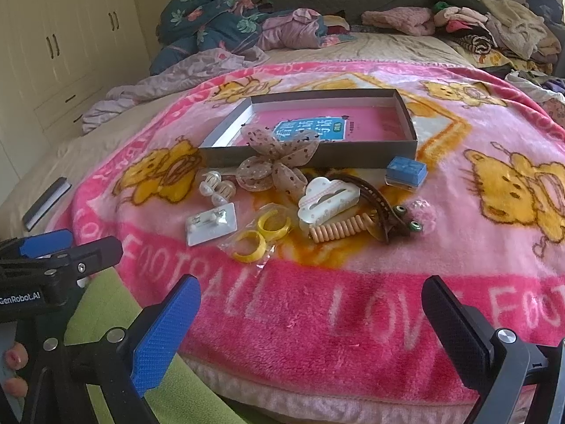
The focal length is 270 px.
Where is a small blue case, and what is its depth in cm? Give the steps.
Pixel: (405, 171)
Edges: (385, 169), (425, 178)
Size in the image = √((425 − 385)² + (178 − 169)²) = 41 px
Physical size ≈ 4.7 cm
Distance from the camera = focal length × physical size / size in the image = 270 × 4.7 / 41 = 31.0 cm
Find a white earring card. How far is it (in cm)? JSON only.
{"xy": [210, 224], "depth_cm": 29.8}
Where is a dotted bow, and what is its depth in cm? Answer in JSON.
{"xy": [274, 162], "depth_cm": 32.7}
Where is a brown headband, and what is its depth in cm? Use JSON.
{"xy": [381, 208], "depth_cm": 26.6}
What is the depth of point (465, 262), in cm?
22.2
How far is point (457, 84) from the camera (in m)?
0.606
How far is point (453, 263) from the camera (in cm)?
22.5
